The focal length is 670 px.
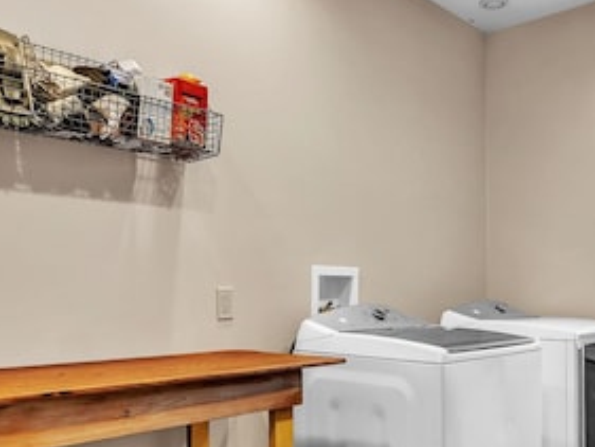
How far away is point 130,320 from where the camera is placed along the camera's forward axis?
212 cm

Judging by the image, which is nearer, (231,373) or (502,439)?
(231,373)

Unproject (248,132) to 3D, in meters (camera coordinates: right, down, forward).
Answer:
(-0.17, -0.32, 2.51)

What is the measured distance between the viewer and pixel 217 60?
244cm

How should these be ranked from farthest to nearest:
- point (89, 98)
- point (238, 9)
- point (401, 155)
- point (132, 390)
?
point (401, 155), point (238, 9), point (89, 98), point (132, 390)

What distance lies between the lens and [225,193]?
2415mm

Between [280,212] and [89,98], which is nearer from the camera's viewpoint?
[89,98]

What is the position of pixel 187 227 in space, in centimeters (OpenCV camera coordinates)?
(-36, 2, 230)

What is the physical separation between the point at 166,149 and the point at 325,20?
1.06 metres

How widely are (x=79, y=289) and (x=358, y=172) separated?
135 centimetres

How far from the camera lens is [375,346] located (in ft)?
6.96

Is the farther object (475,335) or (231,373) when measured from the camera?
(475,335)

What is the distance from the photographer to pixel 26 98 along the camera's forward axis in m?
1.81

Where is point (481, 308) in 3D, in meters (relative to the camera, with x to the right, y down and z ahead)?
(0.88, 0.40, 3.06)

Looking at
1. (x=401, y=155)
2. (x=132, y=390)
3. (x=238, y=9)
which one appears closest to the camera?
(x=132, y=390)

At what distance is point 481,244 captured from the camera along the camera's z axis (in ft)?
11.9

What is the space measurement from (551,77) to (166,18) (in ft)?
6.85

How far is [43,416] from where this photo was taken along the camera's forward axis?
4.49 ft

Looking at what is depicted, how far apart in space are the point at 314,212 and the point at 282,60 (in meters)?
0.60

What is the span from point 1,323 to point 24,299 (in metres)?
0.09

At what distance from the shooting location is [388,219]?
3.04m

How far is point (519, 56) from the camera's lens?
11.9 feet

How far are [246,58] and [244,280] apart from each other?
2.67 feet
